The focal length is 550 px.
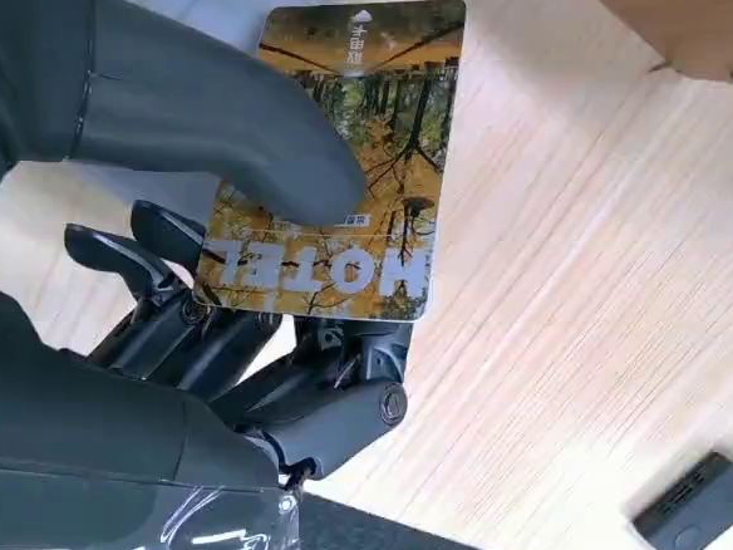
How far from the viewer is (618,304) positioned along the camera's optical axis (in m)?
0.27

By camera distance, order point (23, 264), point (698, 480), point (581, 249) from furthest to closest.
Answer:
point (698, 480) → point (581, 249) → point (23, 264)

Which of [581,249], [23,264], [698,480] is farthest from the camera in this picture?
[698,480]

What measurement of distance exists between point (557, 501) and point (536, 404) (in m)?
0.08

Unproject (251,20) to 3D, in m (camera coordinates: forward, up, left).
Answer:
(0.171, 0.080, 0.036)

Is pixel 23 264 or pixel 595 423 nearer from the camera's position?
pixel 23 264

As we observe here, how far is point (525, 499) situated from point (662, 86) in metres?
0.23

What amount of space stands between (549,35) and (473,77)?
32 millimetres

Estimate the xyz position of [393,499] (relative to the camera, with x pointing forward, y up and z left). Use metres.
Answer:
(0.280, -0.117, -0.014)

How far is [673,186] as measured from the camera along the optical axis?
24.9 centimetres

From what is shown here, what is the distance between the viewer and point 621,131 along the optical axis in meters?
0.23

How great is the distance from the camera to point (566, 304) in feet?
0.85

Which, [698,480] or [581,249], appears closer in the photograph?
[581,249]

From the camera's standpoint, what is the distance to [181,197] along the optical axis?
0.626 ft

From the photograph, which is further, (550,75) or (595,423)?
(595,423)

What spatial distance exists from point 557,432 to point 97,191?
0.829 ft

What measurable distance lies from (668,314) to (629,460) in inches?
3.81

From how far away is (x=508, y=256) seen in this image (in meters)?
0.24

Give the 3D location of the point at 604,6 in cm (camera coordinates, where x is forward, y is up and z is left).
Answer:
(20.5, 10.0, -8.9)

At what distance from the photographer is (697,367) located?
0.30 metres

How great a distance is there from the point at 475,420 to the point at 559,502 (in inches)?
3.78

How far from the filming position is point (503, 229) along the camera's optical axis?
0.23 m

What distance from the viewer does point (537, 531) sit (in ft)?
1.06
